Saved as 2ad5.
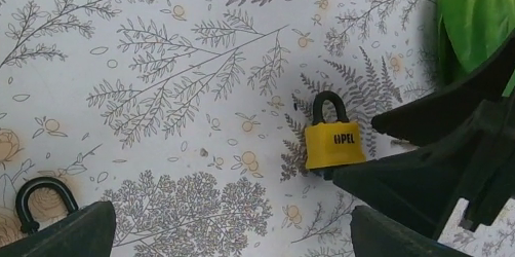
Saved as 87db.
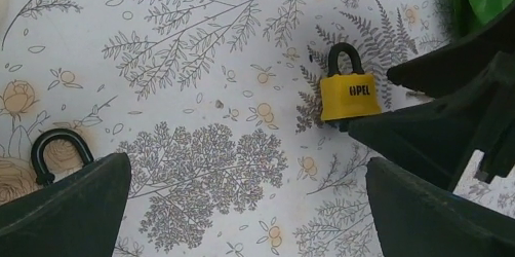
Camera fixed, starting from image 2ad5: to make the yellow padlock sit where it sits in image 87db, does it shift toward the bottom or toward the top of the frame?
toward the top

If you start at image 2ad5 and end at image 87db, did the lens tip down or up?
down

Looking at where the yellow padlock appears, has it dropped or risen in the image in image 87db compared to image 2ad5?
risen

